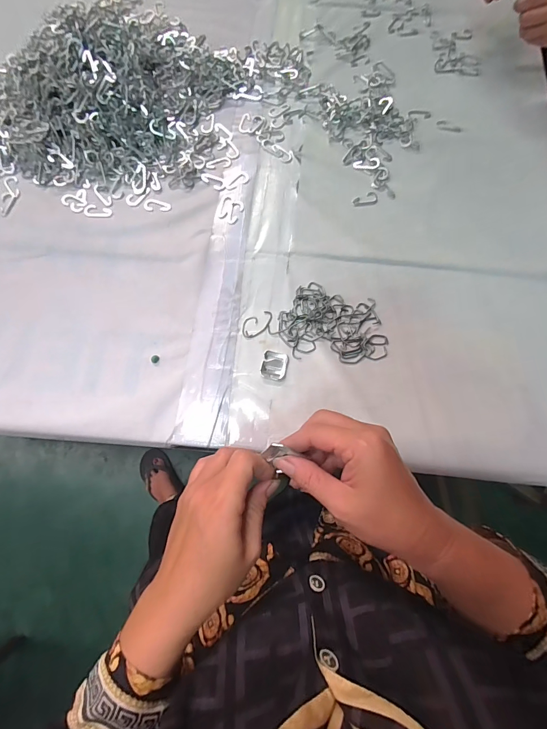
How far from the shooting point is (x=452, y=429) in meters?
0.429

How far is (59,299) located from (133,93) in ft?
0.991

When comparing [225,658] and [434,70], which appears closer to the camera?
[225,658]

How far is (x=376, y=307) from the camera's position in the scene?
1.493 feet

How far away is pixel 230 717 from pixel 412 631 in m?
0.123

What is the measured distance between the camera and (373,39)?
1.965 ft

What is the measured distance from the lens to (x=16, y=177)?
1.669 ft

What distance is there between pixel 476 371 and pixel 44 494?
50.64 inches

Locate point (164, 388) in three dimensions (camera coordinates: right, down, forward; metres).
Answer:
(-0.131, 0.029, 0.422)

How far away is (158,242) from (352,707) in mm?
498

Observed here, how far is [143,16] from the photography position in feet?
1.982

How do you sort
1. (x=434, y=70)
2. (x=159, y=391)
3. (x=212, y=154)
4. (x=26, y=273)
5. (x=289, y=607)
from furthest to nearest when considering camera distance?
1. (x=434, y=70)
2. (x=212, y=154)
3. (x=26, y=273)
4. (x=159, y=391)
5. (x=289, y=607)

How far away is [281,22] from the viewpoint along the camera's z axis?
607 mm

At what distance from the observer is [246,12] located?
616mm

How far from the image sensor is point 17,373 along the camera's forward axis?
1.422ft

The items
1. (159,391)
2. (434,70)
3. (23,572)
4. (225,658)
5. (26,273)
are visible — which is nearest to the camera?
(225,658)

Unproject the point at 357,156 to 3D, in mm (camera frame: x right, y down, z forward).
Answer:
(124, -308, 523)

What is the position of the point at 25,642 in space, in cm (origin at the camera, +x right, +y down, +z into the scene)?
(-73.4, 82.3, 104.7)

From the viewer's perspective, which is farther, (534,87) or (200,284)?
(534,87)

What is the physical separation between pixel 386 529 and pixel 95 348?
1.260ft

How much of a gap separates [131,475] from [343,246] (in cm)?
104.8

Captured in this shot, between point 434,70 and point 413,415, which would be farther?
point 434,70

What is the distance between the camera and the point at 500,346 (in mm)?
444
